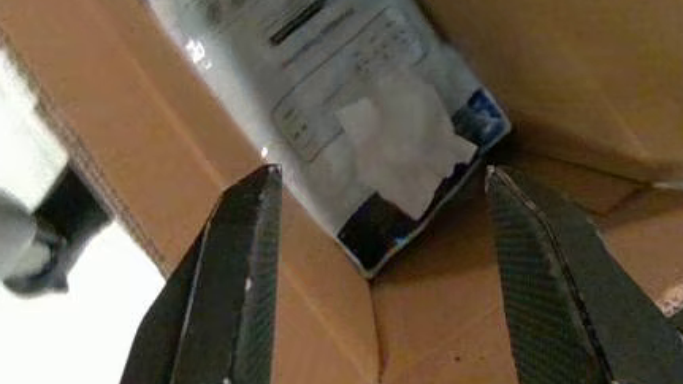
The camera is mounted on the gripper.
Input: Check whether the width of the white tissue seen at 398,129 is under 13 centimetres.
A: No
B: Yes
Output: B
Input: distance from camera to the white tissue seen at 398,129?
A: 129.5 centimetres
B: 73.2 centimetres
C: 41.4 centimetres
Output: C
